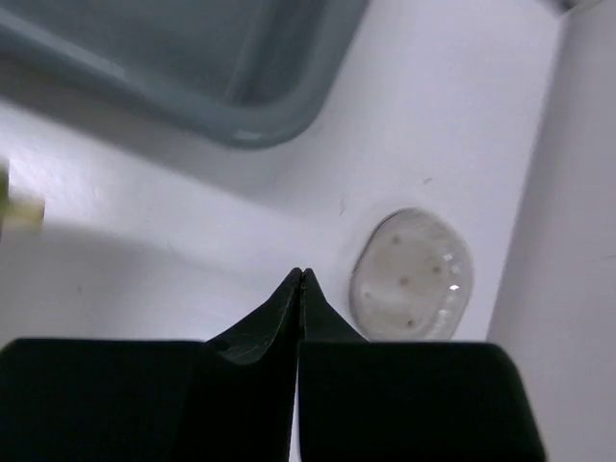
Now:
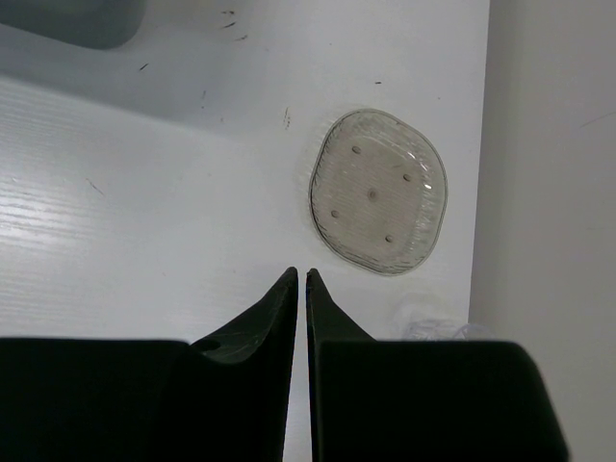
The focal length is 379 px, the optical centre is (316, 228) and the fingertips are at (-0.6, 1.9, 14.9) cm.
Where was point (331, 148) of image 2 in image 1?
[376, 238]
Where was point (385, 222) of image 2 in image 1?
[410, 308]
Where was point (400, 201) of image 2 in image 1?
[428, 290]
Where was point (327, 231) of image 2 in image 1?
[358, 309]
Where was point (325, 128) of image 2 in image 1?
[376, 220]
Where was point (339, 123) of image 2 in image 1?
[389, 217]
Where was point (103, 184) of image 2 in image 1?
[179, 246]
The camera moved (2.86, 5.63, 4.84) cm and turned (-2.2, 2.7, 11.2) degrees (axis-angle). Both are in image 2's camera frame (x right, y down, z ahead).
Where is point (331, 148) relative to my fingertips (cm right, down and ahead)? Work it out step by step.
In image 1: (376, 238)
Lens distortion: small
Without the rotation = (376, 238) rotated by (2.2, -2.7, -11.2) degrees = (357, 213)
Disparity in y = 213 - 148 = 65 px
Pixels from centre = 213 - 228 = -15 px
Depth = (focal length * move down - pixels from centre * move ahead) / disparity = (379 * 5.63 - (-15) * 4.84) / 65 = (2133.77 - (-72.6)) / 65 = 2206.37 / 65 = 33.9 cm
Right of the camera = (x - centre x) * depth / focal length = (331 - 316) * 33.9 / 379 = 1.3 cm
Down from the camera = (y - centre y) * depth / focal length = (148 - 228) * 33.9 / 379 = -7.2 cm
Offset = (right, down, depth) - fingertips = (1.3, -7.2, 33.9) - (-0.6, 1.9, 14.9) = (1.9, -9.1, 19.0) cm
Between the fingers? no
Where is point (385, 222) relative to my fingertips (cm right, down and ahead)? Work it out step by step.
In image 1: (410, 308)
Lens distortion: small
Without the rotation = (410, 308) rotated by (2.2, -2.7, -11.2) degrees = (403, 275)
Disparity in y = 275 - 222 = 53 px
Pixels from centre = 275 - 228 = 47 px
Depth = (focal length * move down - pixels from centre * move ahead) / disparity = (379 * 5.63 - 47 * 4.84) / 53 = (2133.77 - 227.48) / 53 = 1906.29 / 53 = 36.0 cm
Right of the camera = (x - centre x) * depth / focal length = (385 - 316) * 36.0 / 379 = 6.6 cm
Down from the camera = (y - centre y) * depth / focal length = (222 - 228) * 36.0 / 379 = -0.6 cm
Offset = (right, down, depth) - fingertips = (6.6, -0.6, 36.0) - (-0.6, 1.9, 14.9) = (7.2, -2.5, 21.1) cm
Between the fingers? no
